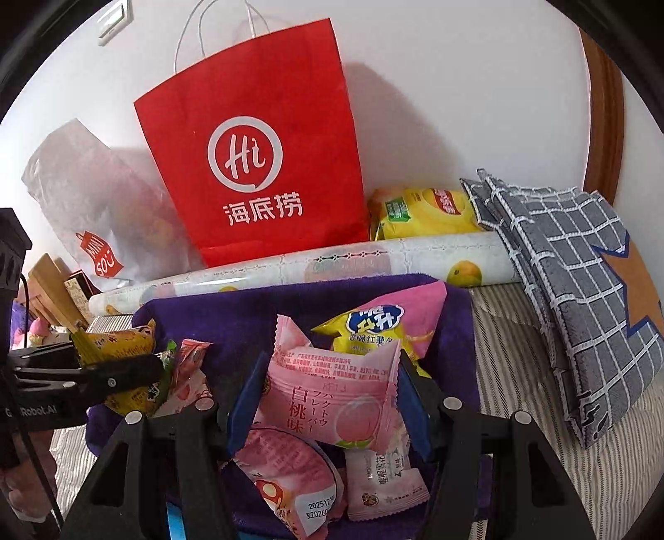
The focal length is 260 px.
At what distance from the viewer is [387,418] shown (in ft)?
0.33

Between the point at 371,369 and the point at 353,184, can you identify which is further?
the point at 353,184

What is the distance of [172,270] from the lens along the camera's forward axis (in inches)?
12.56

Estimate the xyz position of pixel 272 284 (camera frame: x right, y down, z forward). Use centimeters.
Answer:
(-5.4, -0.4, 24.9)

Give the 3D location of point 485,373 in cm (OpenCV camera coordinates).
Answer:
(13.3, 7.1, 17.6)

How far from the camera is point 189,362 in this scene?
20.8 centimetres

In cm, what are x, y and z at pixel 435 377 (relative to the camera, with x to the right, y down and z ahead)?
(7.4, 6.1, 15.6)

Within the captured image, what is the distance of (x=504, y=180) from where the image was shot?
1.013 feet

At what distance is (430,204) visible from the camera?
290 millimetres

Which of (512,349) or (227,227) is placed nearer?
(512,349)

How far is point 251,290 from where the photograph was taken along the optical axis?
0.25m

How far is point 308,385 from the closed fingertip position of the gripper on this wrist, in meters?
0.03

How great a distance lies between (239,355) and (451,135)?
0.38m

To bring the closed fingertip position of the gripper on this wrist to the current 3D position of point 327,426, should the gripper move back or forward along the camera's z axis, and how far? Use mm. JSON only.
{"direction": "back", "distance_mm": 31}

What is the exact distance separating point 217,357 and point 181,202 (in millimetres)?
187

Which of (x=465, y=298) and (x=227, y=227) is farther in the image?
(x=227, y=227)

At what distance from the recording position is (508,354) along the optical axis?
0.18m

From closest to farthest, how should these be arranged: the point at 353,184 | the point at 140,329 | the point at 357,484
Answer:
1. the point at 357,484
2. the point at 140,329
3. the point at 353,184

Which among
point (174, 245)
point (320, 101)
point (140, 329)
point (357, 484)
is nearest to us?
point (357, 484)

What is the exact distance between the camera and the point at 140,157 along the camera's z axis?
29.4 centimetres

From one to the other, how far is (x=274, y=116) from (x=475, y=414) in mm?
252

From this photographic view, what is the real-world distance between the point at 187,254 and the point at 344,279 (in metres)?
0.24

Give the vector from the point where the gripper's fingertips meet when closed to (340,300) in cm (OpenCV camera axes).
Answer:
(1.1, -2.5, 10.7)

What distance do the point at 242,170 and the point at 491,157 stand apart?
34.6 cm

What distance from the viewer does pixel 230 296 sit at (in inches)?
10.03

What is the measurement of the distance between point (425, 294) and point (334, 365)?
0.335ft

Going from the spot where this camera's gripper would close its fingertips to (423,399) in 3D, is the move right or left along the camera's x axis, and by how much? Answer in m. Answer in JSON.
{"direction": "right", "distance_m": 0.032}
